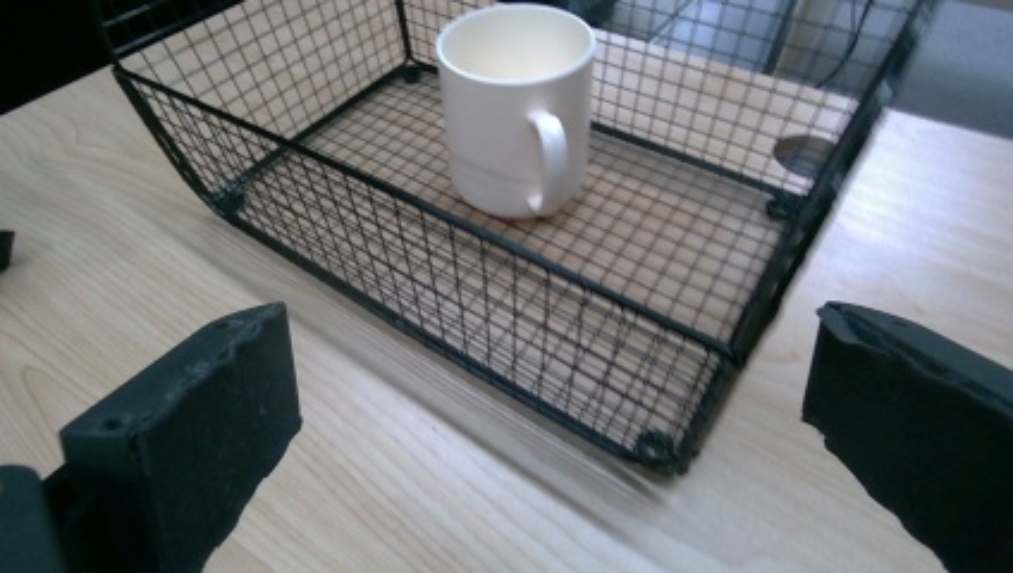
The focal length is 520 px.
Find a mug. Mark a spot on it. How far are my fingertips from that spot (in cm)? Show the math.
Where the fingertips would meet: pixel (546, 316), depth ≈ 11.2 cm
Mug: pixel (517, 108), depth ≈ 24.5 cm
Ahead = object depth - fingertip depth = 24.5 - 11.2 = 13.3 cm
Right of the fingertips ≈ -0.3 cm
Down from the fingertips ≈ -9.0 cm
Straight-line distance = √(ahead² + right² + down²) = √(13.3² + (-0.3)² + (-9.0)²) = 16.1 cm
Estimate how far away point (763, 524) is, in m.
0.207
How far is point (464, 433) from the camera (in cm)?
23.7
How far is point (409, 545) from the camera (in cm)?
20.9
